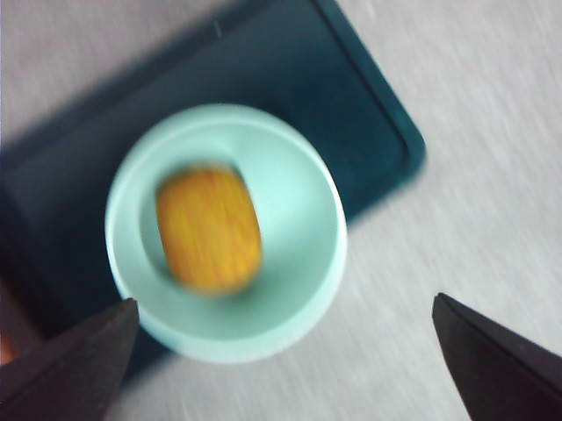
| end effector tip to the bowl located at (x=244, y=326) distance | 10.8 centimetres. |
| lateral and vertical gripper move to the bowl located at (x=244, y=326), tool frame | Left: 2.5 centimetres, down: 6.8 centimetres. |
